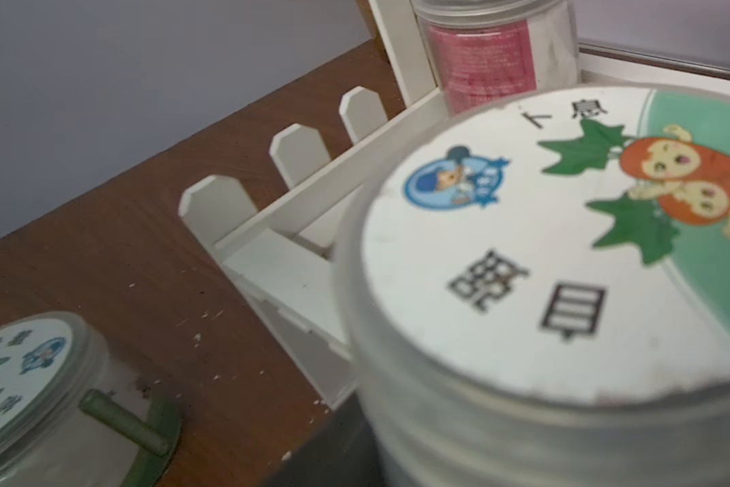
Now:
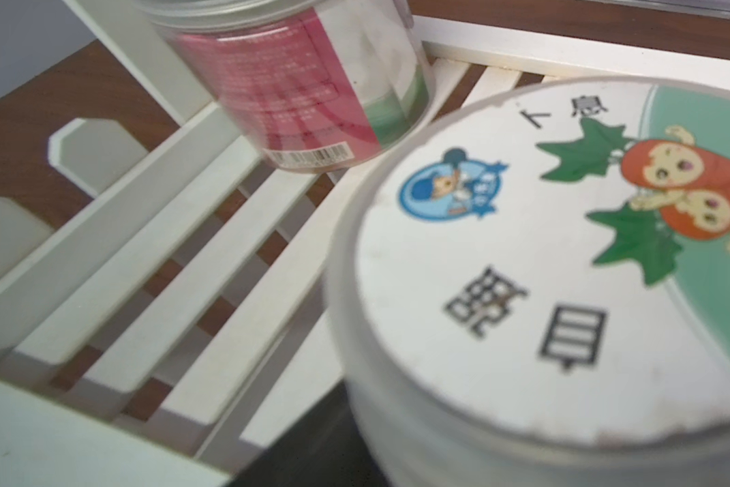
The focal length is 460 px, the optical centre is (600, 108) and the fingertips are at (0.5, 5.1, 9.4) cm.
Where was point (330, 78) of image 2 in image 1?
[524, 74]
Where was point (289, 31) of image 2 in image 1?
[508, 34]
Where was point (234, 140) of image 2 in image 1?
[441, 120]
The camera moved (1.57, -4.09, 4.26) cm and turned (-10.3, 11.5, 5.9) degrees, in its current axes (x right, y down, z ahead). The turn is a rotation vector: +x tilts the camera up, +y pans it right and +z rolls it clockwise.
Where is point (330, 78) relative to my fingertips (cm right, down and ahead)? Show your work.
Match in image 1: (524, 74)
Lens distortion: small
Without the rotation = (524, 74) rotated by (10.3, -11.5, -5.9) degrees = (413, -2)
Parallax in x = 413 - 330 = 83 px
Pixels from centre = 413 - 600 = -187 px
Depth = (focal length * move right - pixels from centre * move ahead) / parallax = (460 * 1.57 - (-187) * 4.26) / 83 = (722.2 - (-796.62)) / 83 = 1518.82 / 83 = 18.3 cm
Right of the camera ≈ -10.9 cm
Down from the camera ≈ -1.1 cm
From the fingertips = (right, down, depth) - fingertips = (-10.9, -1.1, 18.3) - (0.5, 5.1, 9.4) = (-11.4, -6.2, 8.9) cm
Between the fingers? no
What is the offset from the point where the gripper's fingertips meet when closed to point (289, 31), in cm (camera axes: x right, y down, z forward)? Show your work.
Match in image 1: (508, 34)
Lens distortion: small
Without the rotation = (508, 34) rotated by (10.3, -11.5, -5.9) degrees = (387, -46)
Parallax in x = 387 - 289 = 98 px
Pixels from centre = 387 - 600 = -213 px
Depth = (focal length * move right - pixels from centre * move ahead) / parallax = (460 * 1.57 - (-213) * 4.26) / 98 = (722.2 - (-907.38)) / 98 = 1629.58 / 98 = 16.6 cm
Right of the camera ≈ -11.3 cm
Down from the camera ≈ -2.6 cm
From the fingertips = (right, down, depth) - fingertips = (-11.3, -2.6, 16.6) - (0.5, 5.1, 9.4) = (-11.8, -7.7, 7.2) cm
Between the fingers? no
